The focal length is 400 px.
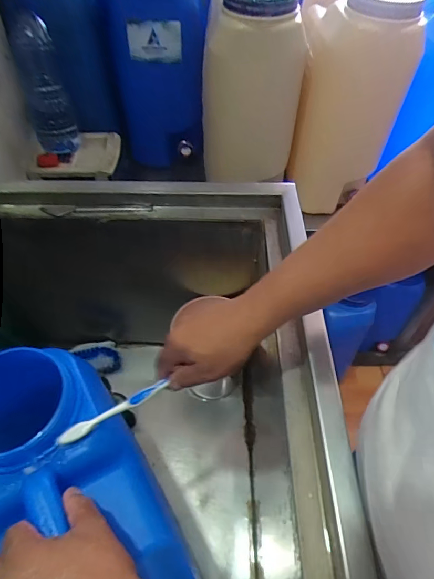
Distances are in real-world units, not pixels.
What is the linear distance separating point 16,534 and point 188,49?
821mm

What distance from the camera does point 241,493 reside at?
721mm

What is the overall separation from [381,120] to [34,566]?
897 millimetres

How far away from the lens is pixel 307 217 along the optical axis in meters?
0.908

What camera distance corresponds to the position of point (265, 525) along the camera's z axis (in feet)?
2.248

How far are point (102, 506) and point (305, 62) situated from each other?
733 mm

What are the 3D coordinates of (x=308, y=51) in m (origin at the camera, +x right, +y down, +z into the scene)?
(0.157, -0.408, 0.683)

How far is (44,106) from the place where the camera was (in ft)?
2.374

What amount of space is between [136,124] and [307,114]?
0.381 meters

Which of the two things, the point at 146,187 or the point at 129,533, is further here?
the point at 146,187

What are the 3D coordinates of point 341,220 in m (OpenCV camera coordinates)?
(0.113, -0.063, 0.363)

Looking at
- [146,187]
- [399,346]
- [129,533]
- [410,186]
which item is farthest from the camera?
[399,346]

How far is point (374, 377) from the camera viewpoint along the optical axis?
1.344 meters

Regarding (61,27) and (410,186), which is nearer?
(410,186)

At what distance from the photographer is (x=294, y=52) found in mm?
667

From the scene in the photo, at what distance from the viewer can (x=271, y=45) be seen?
0.630 metres

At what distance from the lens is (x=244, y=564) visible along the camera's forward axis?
2.180 feet

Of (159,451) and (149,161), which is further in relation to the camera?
(149,161)

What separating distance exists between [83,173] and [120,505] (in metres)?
0.590

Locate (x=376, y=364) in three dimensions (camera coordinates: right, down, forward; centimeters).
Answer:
(56.3, 26.3, 139.7)

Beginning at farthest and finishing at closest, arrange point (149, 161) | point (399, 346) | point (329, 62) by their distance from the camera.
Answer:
1. point (399, 346)
2. point (149, 161)
3. point (329, 62)

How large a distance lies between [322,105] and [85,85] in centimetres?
48.2

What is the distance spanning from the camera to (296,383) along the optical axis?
43.7 cm
